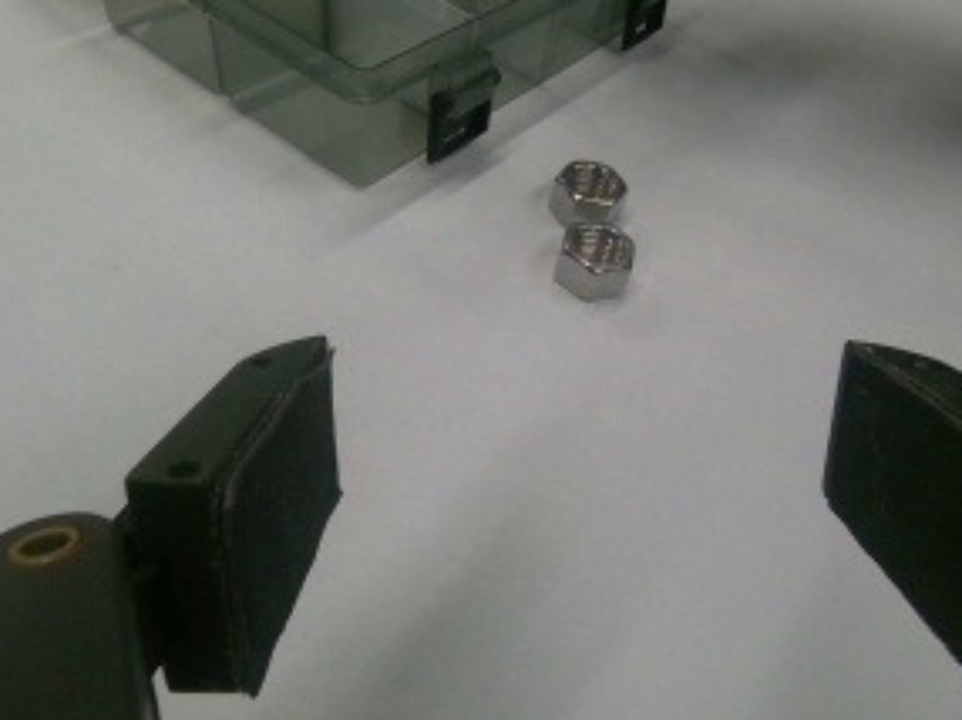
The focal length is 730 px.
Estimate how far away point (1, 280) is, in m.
0.19
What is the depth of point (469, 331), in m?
0.20
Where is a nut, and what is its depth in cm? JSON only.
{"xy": [593, 257], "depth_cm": 20.5}
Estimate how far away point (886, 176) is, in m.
0.27
